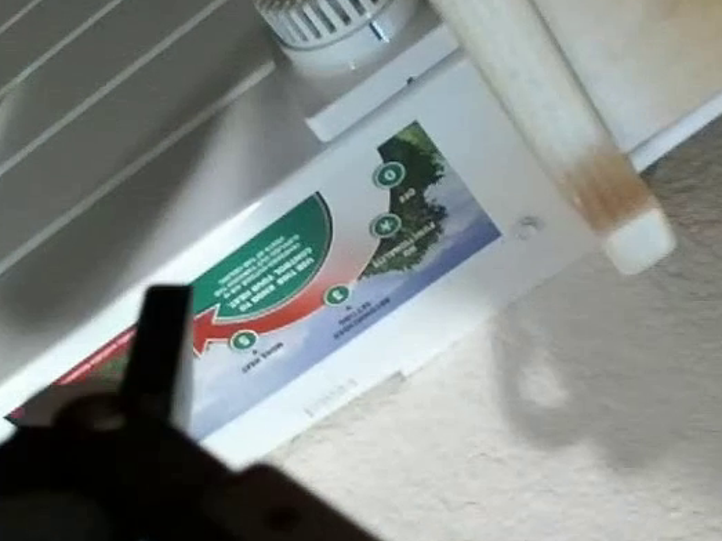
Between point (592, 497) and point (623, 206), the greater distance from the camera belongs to point (592, 497).
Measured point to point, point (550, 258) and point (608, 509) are 11.0 centimeters apart.
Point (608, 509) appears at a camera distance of 39.3 centimeters.
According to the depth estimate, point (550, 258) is 44.7 centimeters from the camera.
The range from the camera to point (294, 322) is 42.3 centimeters.
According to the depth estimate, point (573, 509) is 40.0 centimeters from the camera.
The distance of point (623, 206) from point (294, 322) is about 17.3 centimeters.
